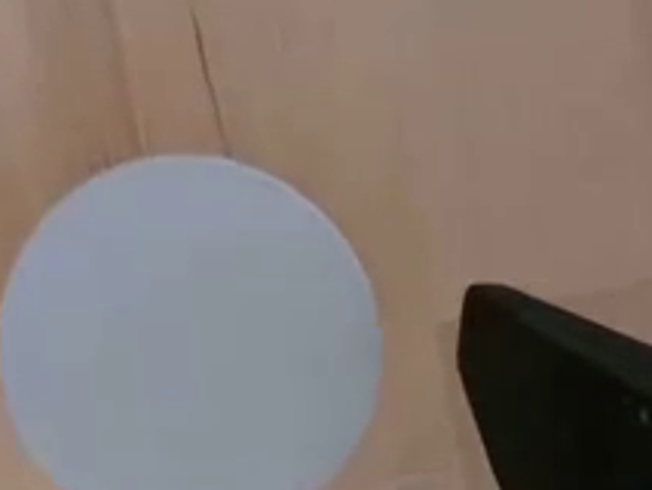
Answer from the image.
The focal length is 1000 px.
At what distance from the camera does point (586,212) appear?

7.9 inches

Estimate the distance from the camera to point (466,460).

7.9 inches

Straight-line distance, point (289,136) to point (270,209)?

2.7 inches

